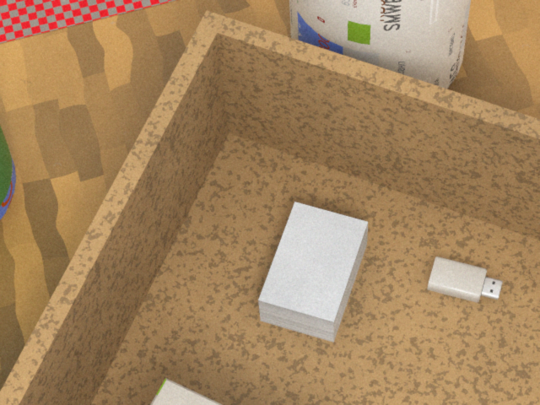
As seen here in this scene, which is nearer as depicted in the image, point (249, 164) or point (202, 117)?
point (202, 117)

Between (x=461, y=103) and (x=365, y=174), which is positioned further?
(x=365, y=174)

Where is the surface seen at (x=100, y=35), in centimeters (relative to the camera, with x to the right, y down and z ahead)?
(-7.4, -7.3, 64.7)

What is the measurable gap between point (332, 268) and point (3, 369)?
13.4cm

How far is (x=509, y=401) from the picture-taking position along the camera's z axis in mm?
554

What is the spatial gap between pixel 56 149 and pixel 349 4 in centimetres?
14.7

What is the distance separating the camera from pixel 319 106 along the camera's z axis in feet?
1.86

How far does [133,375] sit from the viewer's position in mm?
565

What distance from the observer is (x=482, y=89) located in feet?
2.05

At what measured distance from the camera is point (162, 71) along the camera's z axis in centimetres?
63.7

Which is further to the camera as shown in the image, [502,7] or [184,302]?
[502,7]

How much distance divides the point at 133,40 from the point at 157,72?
0.82 inches

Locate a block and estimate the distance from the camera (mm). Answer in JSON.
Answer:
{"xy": [313, 272], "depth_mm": 562}

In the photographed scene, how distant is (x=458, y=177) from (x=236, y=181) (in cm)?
9.3

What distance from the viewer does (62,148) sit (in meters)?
0.62

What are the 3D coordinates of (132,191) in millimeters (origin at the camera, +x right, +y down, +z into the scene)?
(-49, -4, 521)

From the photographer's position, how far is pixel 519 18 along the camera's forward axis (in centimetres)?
64.3

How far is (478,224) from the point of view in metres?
0.59
